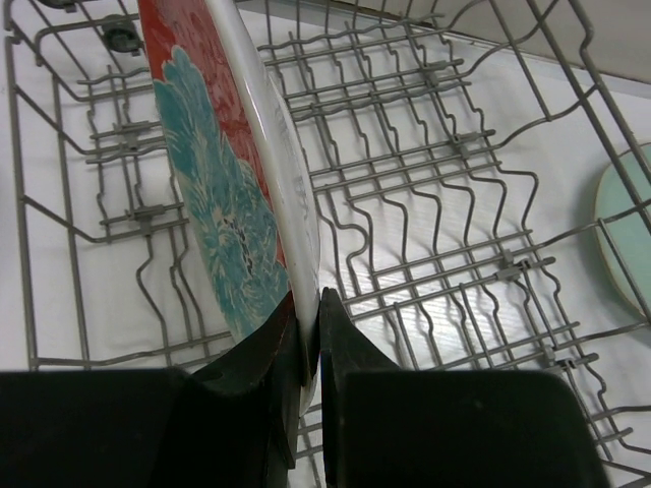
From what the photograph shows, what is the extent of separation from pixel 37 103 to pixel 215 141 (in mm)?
284

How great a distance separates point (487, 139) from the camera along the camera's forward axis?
37.5 cm

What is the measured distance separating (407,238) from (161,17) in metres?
0.239

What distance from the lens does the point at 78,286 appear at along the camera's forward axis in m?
0.312

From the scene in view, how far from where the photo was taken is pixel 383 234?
345 millimetres

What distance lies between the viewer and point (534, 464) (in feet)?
0.095

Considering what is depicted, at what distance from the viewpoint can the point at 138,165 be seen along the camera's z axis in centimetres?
34.8

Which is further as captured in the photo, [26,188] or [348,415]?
[26,188]

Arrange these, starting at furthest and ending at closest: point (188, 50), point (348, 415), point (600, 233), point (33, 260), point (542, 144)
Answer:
point (542, 144)
point (600, 233)
point (33, 260)
point (188, 50)
point (348, 415)

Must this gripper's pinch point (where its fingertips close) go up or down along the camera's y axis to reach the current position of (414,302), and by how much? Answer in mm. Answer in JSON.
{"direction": "down", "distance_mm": 26}

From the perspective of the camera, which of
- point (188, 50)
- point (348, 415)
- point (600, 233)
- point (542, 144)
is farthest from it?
point (542, 144)

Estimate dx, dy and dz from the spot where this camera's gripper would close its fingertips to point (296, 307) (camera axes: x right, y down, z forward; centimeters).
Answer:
(-0.4, -0.2, -3.4)

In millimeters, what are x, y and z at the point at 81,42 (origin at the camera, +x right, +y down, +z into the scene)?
(-238, -198, 384)

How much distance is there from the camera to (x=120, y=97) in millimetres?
366

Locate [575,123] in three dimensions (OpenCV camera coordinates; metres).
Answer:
(0.246, -0.123, 0.395)

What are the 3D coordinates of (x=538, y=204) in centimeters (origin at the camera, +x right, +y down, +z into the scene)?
(19.2, -3.8, 36.3)

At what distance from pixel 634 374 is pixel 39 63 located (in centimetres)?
53.4

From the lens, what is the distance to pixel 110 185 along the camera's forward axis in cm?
34.1

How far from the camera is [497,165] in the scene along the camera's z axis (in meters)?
0.369

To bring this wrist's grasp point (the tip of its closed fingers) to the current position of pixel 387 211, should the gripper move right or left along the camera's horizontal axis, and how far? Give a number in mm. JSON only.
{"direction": "right", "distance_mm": 57}

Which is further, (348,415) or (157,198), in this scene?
(157,198)

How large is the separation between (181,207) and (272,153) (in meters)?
0.258

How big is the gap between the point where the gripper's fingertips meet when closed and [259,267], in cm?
5.2

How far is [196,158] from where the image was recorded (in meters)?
0.220

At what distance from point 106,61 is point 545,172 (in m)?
0.426

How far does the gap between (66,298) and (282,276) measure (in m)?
0.233

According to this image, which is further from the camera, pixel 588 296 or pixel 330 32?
pixel 330 32
